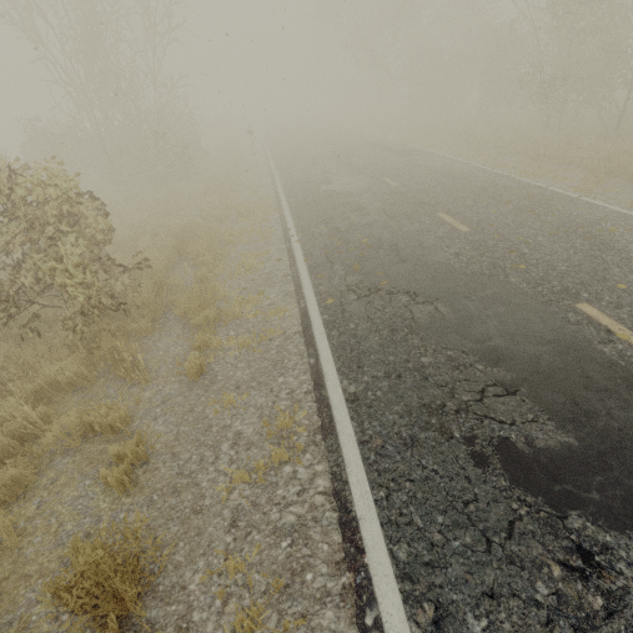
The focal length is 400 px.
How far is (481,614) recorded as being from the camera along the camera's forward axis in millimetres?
2621

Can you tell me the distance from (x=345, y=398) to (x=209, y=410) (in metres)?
1.76

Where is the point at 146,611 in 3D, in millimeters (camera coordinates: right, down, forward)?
(-1326, 2305, 3117)

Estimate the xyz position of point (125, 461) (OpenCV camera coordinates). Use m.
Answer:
(-1.98, 1.50, 4.15)

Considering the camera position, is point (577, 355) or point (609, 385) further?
point (577, 355)

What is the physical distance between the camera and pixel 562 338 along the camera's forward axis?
4.93 metres

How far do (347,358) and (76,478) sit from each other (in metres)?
3.40

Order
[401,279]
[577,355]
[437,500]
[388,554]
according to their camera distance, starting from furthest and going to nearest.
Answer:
[401,279] > [577,355] > [437,500] > [388,554]

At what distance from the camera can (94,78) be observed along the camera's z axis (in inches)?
697

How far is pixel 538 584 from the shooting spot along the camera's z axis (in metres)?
2.70

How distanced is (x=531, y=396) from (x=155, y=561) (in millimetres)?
3852

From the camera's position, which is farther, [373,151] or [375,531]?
[373,151]

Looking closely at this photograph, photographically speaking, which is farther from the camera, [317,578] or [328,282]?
[328,282]

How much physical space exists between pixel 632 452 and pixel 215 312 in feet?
18.6

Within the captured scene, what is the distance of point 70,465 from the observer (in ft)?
15.1

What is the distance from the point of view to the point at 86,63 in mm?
17618

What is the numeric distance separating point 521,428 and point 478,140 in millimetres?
17922

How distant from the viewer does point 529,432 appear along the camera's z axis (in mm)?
3792

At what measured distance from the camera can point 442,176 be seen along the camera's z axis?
525 inches

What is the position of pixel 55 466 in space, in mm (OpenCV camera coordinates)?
(-2997, 1723, 4624)

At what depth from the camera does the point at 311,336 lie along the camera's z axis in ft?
19.8

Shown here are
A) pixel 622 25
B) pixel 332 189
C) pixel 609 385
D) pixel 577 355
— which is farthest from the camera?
pixel 622 25
